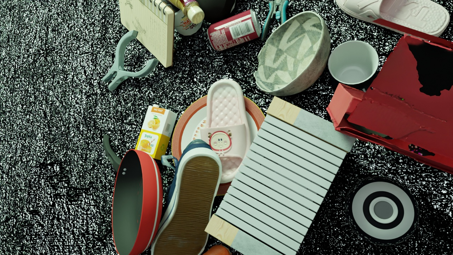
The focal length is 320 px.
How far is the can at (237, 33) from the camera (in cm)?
74.3
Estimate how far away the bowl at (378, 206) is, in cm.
55.8
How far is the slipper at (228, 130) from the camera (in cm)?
67.3
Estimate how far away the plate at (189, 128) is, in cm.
71.5
